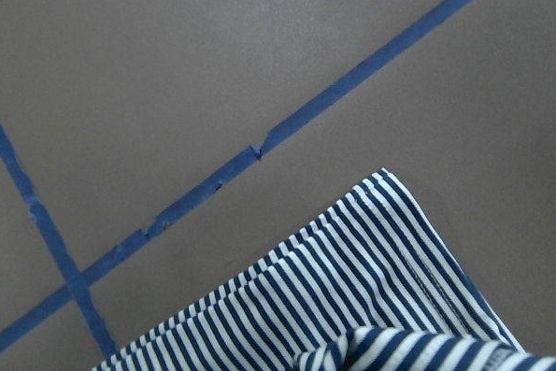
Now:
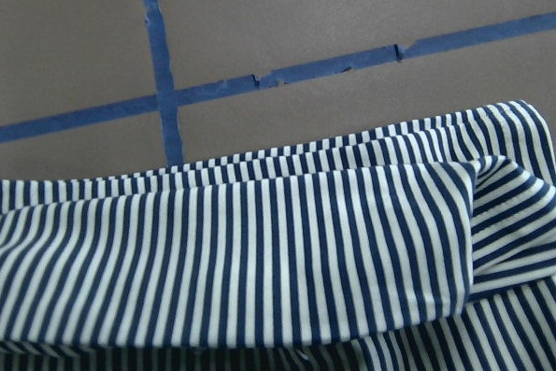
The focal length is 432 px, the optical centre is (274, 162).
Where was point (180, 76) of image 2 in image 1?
[80, 257]
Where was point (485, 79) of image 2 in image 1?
[339, 144]
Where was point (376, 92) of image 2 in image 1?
[250, 198]
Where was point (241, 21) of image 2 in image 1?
[112, 182]
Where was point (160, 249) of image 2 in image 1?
out of view
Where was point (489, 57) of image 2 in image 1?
[335, 121]
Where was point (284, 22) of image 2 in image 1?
[149, 166]
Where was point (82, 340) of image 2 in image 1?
out of view
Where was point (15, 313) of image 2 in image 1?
out of view
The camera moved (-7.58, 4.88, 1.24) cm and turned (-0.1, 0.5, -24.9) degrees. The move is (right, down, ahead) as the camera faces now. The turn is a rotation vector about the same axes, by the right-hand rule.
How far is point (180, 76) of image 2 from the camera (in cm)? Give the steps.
In image 1: (80, 257)
Lens distortion: small
With the camera's turn undone = (80, 257) rotated by (0.1, -0.5, 24.9) degrees = (54, 165)
Parallax in x = 54 - 180 = -126 px
Pixels from centre = 54 - 274 = -220 px
Depth = (focal length * move right - pixels from centre * move ahead) / parallax = (432 * (-7.58) - (-220) * 1.24) / (-126) = (-3274.56 - (-272.8)) / (-126) = -3001.76 / (-126) = 23.8 cm
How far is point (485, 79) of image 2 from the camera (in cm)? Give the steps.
In image 1: (339, 144)
Lens distortion: small
With the camera's turn undone = (339, 144) rotated by (0.1, -0.5, 24.9) degrees = (337, 171)
Parallax in x = 337 - 485 = -148 px
Pixels from centre = 337 - 274 = 63 px
Depth = (focal length * move right - pixels from centre * move ahead) / parallax = (432 * (-7.58) - 63 * 1.24) / (-148) = (-3274.56 - 78.12) / (-148) = -3352.68 / (-148) = 22.7 cm
